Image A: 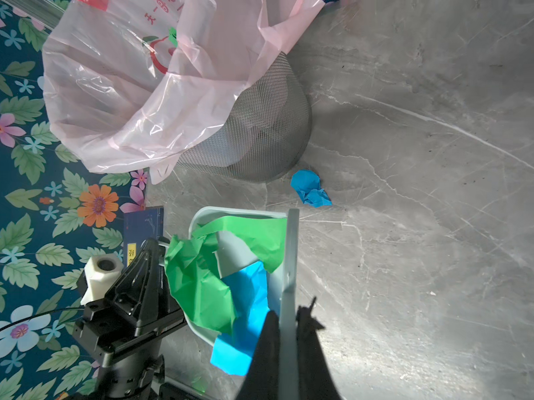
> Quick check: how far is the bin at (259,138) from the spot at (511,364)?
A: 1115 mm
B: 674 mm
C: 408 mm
C
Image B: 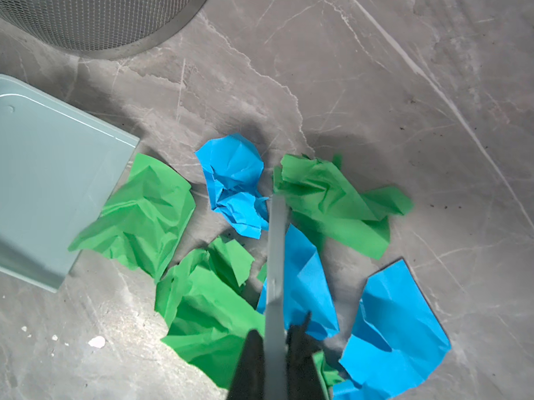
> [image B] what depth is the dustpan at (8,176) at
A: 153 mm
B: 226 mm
B
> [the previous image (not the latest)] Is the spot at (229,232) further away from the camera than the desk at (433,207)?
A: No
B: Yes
A
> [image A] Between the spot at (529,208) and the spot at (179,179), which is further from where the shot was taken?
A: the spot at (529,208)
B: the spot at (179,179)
B
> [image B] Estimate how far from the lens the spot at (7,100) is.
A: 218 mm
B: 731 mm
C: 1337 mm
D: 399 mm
A
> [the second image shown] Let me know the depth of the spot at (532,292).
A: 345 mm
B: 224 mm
B
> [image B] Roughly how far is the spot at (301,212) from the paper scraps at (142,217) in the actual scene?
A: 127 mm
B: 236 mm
A
